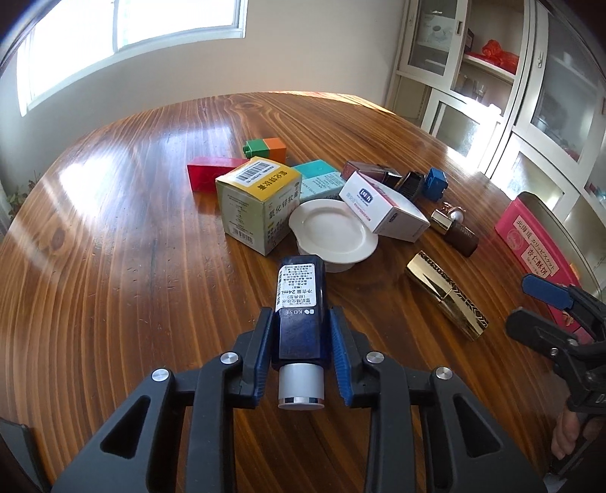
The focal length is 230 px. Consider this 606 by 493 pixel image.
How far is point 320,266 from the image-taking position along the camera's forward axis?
134 millimetres

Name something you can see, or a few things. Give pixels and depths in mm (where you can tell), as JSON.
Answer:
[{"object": "dark blue bottle", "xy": [300, 303], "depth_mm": 115}, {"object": "wooden table", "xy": [114, 266], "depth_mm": 147}, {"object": "pink tin", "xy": [538, 243]}]

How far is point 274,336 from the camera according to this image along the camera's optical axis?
105 mm

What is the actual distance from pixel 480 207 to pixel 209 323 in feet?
1.239

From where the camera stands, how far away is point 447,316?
0.142 m

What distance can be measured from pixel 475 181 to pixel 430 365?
39.6 cm

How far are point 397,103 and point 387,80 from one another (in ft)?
0.607

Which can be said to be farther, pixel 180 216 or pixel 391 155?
pixel 391 155

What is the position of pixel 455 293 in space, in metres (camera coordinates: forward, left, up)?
(0.136, -0.111, -0.029)

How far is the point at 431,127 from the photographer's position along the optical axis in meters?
1.055

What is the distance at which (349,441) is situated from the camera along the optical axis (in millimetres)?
93

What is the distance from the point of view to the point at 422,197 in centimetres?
25.6

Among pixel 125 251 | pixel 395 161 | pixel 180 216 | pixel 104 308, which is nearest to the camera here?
pixel 104 308

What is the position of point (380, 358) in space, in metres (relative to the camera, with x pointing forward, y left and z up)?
(0.077, -0.031, -0.039)

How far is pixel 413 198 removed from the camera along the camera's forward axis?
0.222 meters

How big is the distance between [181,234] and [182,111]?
45.0 centimetres

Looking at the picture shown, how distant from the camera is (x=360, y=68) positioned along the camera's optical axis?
3.421 ft

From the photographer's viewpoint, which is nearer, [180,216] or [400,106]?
[180,216]
